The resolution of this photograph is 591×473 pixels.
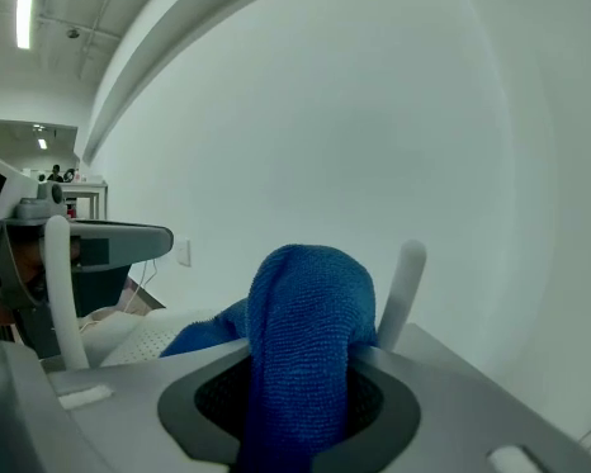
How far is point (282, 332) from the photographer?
0.249 ft

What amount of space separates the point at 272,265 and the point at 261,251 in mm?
382

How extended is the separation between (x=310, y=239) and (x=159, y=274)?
724mm

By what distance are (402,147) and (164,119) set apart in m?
0.958

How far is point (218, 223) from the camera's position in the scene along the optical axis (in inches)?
21.06

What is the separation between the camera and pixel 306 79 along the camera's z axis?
0.381m

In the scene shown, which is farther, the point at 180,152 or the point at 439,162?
the point at 180,152

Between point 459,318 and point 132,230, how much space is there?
47.8cm

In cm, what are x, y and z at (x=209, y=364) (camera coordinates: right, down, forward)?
(-3.5, 5.2, 6.6)

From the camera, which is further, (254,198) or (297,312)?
(254,198)

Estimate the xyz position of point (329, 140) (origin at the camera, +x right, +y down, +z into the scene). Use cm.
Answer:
(6.9, -20.0, 37.2)

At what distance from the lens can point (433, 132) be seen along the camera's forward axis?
27.6cm

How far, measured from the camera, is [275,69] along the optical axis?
16.37 inches

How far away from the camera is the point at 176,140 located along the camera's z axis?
0.644 meters

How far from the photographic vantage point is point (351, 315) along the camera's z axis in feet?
0.259

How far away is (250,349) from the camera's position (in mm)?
81

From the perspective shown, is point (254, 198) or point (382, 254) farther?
point (254, 198)

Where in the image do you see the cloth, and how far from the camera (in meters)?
[306,344], 0.071 meters
